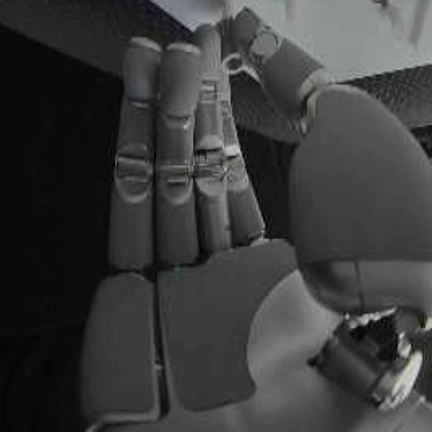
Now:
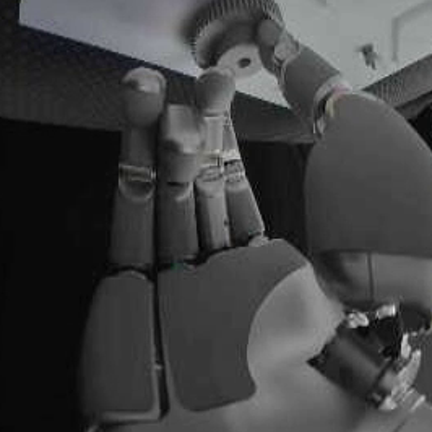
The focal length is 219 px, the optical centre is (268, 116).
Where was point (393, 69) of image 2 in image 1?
[406, 59]
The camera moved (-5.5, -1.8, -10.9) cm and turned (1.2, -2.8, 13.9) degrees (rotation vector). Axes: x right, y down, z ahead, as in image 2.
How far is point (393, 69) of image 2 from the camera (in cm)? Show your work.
In image 1: (406, 59)
Lens distortion: too large to triangulate
Depth ≈ 29.7 cm
